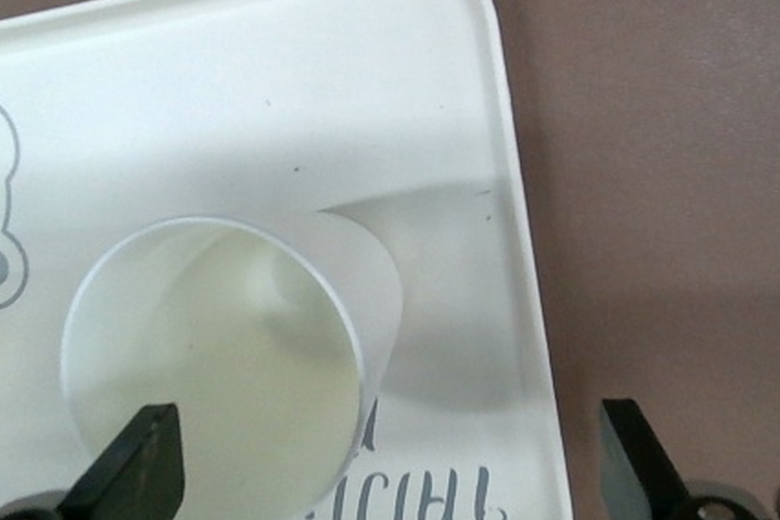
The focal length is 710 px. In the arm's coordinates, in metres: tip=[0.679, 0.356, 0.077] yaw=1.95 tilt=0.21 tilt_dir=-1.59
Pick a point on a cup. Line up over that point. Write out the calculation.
Cup: pixel (259, 325)
Spot straight below the gripper: (446, 326)
Error right in the picture ≈ -0.064 m
Error up in the picture ≈ 0.000 m
Picture right, in the arm's axes = (cos(yaw), sin(yaw)) = (cos(1.95), sin(1.95)) = (-0.370, 0.929)
Picture up, in the arm's axes = (-sin(yaw), cos(yaw)) = (-0.929, -0.370)
Move = error right × picture right + error up × picture up = -0.064 × (-0.370, 0.929) + 0.000 × (-0.929, -0.370) = (0.024, -0.059) m
Goal = tip + move = (0.679, 0.356) + (0.024, -0.059) = (0.703, 0.297) m
Distance to move = √(0.024² + (-0.059)²) = 0.064 m
Lined up already (within 0.02 m)? 0.064 ≥ 0.02, so no
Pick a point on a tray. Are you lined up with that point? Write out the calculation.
Tray: pixel (328, 79)
Spot straight below the gripper: (446, 326)
Error right in the picture ≈ -0.038 m
Error up in the picture ≈ 0.083 m
Picture right, in the arm's axes = (cos(yaw), sin(yaw)) = (cos(1.95), sin(1.95)) = (-0.370, 0.929)
Picture up, in the arm's axes = (-sin(yaw), cos(yaw)) = (-0.929, -0.370)
Move = error right × picture right + error up × picture up = -0.038 × (-0.370, 0.929) + 0.083 × (-0.929, -0.370) = (-0.063, -0.066) m
Goal = tip + move = (0.679, 0.356) + (-0.063, -0.066) = (0.616, 0.290) m
Distance to move = √((-0.063)² + (-0.066)²) = 0.091 m
Lined up (within 0.02 m)? 0.091 ≥ 0.02, so no
